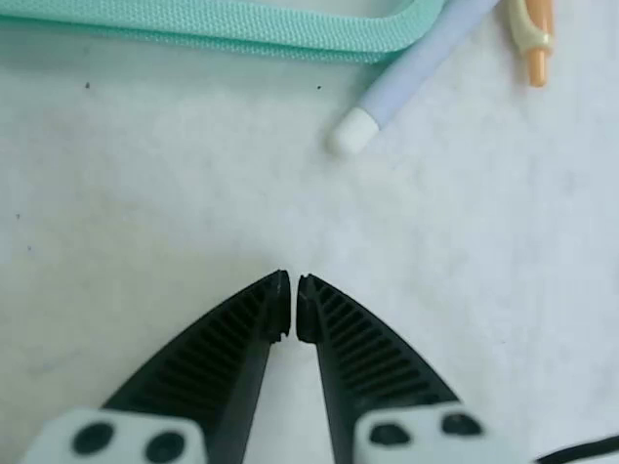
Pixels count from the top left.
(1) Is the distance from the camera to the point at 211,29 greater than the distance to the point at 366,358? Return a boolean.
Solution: true
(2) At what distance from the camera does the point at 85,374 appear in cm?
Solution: roughly 14.0 cm
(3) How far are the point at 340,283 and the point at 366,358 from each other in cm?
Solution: roughly 5.2 cm
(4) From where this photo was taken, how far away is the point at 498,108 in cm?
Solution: roughly 15.4 cm
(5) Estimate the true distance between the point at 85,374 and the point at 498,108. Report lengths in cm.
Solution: roughly 16.3 cm
